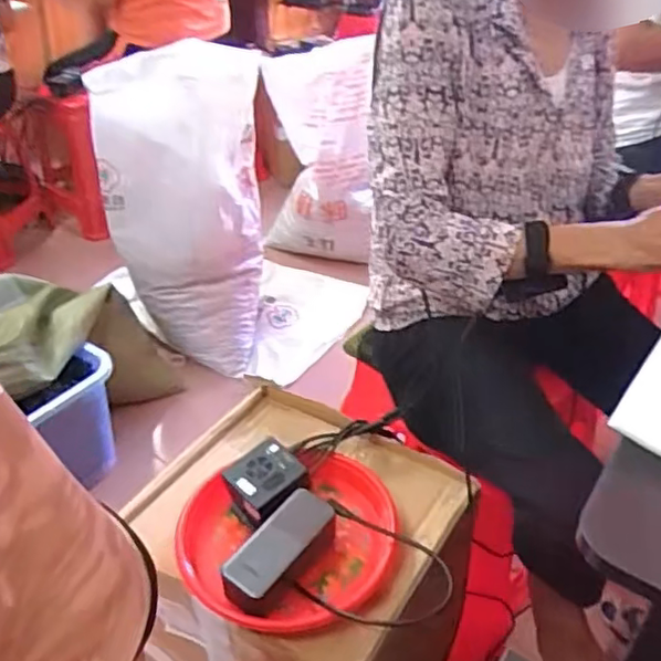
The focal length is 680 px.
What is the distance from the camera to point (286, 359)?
1.703 meters

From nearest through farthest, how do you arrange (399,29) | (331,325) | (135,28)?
(399,29)
(331,325)
(135,28)

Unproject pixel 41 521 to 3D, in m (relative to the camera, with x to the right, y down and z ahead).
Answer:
(-0.114, 0.075, 0.268)

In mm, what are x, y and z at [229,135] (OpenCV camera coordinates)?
(-199, -384, 1339)

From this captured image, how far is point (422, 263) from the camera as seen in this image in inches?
29.16

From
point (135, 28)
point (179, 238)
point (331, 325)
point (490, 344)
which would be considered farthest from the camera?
point (135, 28)

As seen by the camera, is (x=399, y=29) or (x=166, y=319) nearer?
(x=399, y=29)

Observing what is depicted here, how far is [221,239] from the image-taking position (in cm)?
148.0

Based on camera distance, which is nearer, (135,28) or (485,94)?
(485,94)

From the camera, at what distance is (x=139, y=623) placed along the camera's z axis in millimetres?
315

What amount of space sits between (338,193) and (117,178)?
649 millimetres

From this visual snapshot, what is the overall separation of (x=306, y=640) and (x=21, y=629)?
1.460 feet

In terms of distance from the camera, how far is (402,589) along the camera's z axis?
699 mm

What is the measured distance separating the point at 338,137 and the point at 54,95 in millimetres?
807

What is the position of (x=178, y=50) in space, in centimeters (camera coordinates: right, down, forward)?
(-30.4, -56.0, 135.9)

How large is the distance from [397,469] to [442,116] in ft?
1.384

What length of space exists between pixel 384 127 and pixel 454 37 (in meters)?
0.117

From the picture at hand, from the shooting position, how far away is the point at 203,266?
151.7 cm

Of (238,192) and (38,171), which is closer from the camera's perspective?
(238,192)

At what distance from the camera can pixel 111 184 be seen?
141.4cm

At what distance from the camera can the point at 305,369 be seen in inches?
66.46

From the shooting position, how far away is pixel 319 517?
0.708 m

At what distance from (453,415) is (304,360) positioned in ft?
2.836
